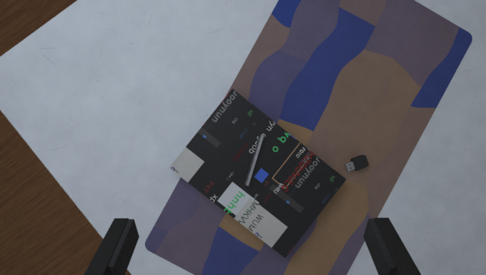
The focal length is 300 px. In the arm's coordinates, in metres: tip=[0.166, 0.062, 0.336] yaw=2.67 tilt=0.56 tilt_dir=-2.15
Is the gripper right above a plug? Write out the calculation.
Plug: pixel (357, 163)
Going straight down, the gripper lands at: (235, 162)
Error right in the picture ≈ 0.179 m
Error up in the picture ≈ -0.004 m
Picture right, in the arm's axes = (cos(yaw), sin(yaw)) = (cos(2.67), sin(2.67)) = (-0.891, 0.454)
Picture up, in the arm's axes = (-sin(yaw), cos(yaw)) = (-0.454, -0.891)
Move = error right * picture right + error up * picture up = 0.179 * (-0.891, 0.454) + (-0.004) * (-0.454, -0.891) = (-0.158, 0.085) m
Goal = tip + move = (0.166, 0.062) + (-0.158, 0.085) = (0.008, 0.147) m
Length of the move = sqrt((-0.158)^2 + 0.085^2) = 0.179 m
Lined up (within 0.02 m)? 0.179 >= 0.02, so no
